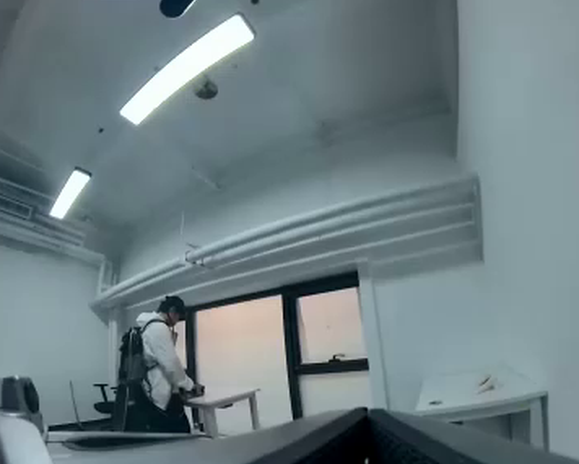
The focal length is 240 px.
Estimate depth: the spot at (519, 77). No need to be exact. Tell me briefly.
Answer: 2 ft.
Estimate depth: the spot at (191, 225). No need to be exact. Tell me briefly.
Answer: 11 ft.
Estimate depth: the spot at (327, 383). No need to be exact. Tell me briefly.
Answer: 7 ft.
Estimate depth: the spot at (509, 302). No need to be exact. Tell me briefly.
Answer: 3 ft.
Estimate depth: the spot at (226, 82). No need to be exact. Tell me briefly.
Answer: 8 ft.
Estimate depth: the spot at (322, 269). No need to be exact. Tell me briefly.
Answer: 7 ft.
